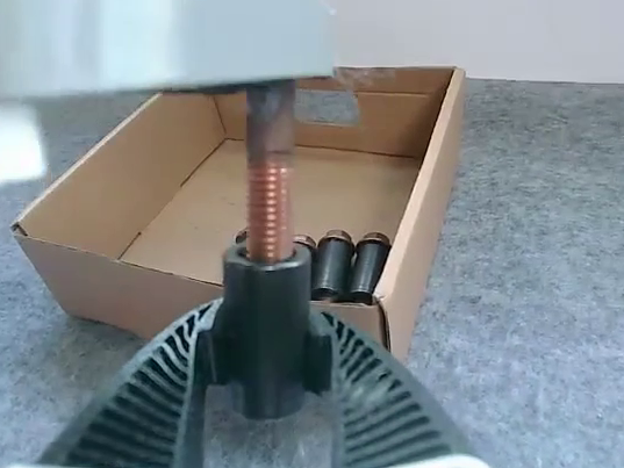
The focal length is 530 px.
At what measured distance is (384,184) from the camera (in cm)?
34.4

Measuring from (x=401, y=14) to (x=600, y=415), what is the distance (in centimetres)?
31.9

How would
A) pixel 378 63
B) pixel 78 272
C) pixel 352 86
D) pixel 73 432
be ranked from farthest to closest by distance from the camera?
pixel 378 63 > pixel 352 86 > pixel 78 272 > pixel 73 432

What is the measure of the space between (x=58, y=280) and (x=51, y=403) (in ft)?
0.19

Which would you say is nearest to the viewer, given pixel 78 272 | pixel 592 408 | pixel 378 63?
pixel 592 408

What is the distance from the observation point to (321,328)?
11.1 centimetres

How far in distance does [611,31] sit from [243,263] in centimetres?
37.7

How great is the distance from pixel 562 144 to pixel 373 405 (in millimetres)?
310

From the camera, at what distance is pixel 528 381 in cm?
22.6

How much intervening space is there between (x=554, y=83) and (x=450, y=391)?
28.8 cm

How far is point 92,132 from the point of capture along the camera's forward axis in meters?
0.47

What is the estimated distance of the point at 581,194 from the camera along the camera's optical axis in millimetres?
306

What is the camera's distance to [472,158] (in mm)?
350

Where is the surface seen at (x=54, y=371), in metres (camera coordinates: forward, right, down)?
(0.272, -0.130, 0.069)

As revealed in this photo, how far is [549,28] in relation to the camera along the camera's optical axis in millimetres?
382

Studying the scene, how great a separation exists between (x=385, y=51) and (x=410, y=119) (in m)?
0.12

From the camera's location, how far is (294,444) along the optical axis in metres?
0.22

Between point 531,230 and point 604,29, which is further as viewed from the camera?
point 604,29

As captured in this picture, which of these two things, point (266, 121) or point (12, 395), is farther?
point (12, 395)

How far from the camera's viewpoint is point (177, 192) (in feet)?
1.21

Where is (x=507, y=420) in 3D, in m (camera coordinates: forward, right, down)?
(0.215, 0.078, 0.075)

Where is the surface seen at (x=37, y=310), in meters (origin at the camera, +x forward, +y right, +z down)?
(0.310, -0.158, 0.044)

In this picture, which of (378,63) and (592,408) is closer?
(592,408)
